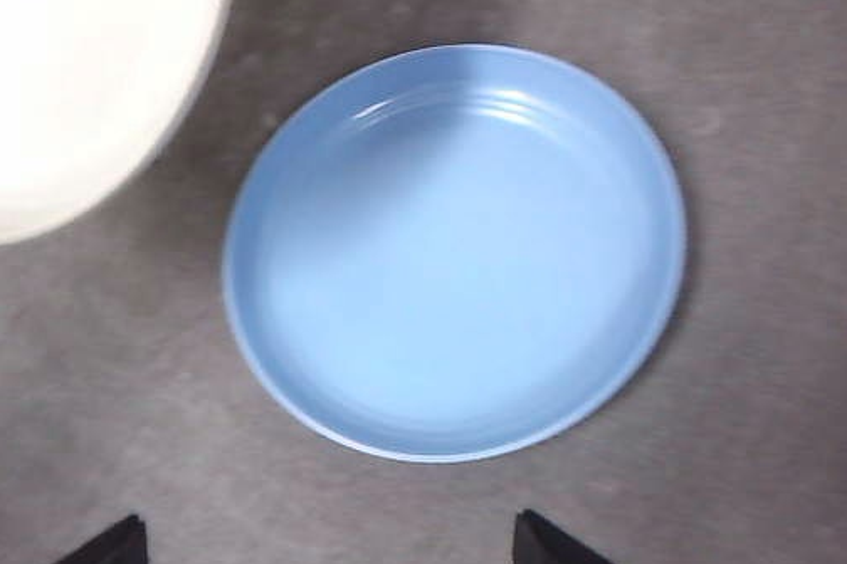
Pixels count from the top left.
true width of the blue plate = 200 mm
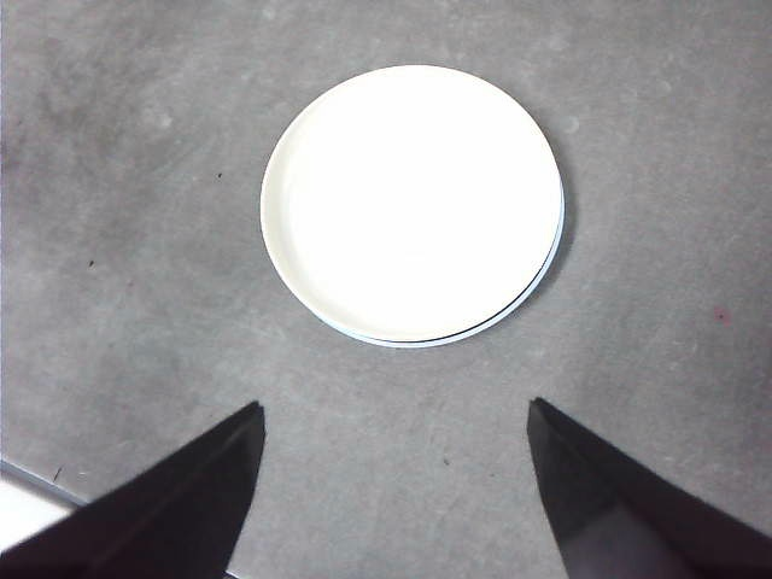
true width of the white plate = 204 mm
